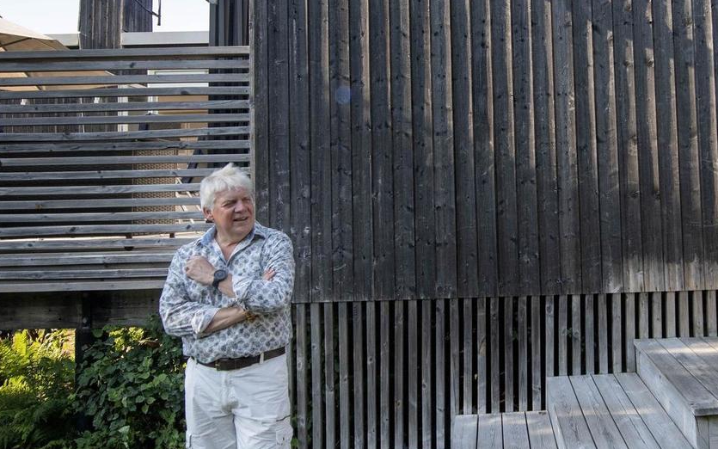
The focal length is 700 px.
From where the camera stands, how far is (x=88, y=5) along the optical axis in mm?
11019

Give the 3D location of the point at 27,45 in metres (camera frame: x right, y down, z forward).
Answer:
(-3.94, -2.22, 9.46)

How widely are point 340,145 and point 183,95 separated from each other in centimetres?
123

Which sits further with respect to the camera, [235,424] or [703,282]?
[703,282]

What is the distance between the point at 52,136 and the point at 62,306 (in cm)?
125

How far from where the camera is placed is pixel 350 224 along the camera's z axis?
4.52 m

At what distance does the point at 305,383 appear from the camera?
4607mm

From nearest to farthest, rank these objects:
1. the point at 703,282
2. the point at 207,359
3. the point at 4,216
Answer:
the point at 207,359 → the point at 703,282 → the point at 4,216

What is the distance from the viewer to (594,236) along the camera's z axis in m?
4.23

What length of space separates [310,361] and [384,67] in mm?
1937

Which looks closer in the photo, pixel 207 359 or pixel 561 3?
pixel 207 359

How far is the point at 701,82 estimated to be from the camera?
13.5ft

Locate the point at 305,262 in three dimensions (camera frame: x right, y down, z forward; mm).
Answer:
(-296, 238, 4556)

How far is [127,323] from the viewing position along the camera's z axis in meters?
5.43

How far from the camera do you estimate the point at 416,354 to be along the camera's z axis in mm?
4484

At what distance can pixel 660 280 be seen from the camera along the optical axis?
13.6 ft

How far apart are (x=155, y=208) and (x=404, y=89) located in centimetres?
194

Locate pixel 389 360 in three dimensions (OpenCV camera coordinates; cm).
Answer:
(23, 87, 452)

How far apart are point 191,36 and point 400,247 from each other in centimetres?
453

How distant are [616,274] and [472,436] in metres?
1.34

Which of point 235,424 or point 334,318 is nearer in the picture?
point 235,424

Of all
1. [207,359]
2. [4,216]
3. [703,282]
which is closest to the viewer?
[207,359]

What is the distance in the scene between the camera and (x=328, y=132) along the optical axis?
456 cm
